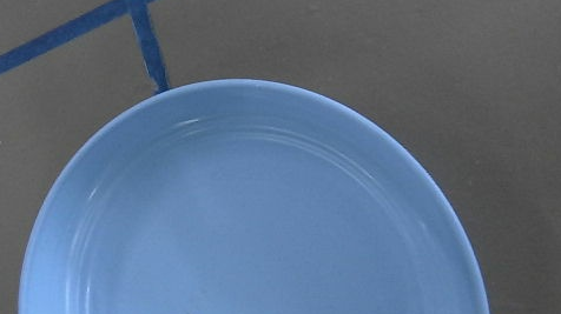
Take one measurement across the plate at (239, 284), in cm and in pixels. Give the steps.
True size ≈ 19.5 cm
Edge pixels: (22, 270), (479, 270)
Size in the image = 479 − 22 = 457 px
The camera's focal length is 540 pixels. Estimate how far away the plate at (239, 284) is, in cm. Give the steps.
Distance = focal length × true size ÷ size in the image = 540 × 19.5 ÷ 457 = 23.0 cm
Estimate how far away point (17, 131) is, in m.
0.284
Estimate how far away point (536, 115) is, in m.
0.209
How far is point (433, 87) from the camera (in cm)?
22.1
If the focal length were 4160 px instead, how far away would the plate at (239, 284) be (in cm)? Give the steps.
Distance = focal length × true size ÷ size in the image = 4160 × 19.5 ÷ 457 = 177.5 cm
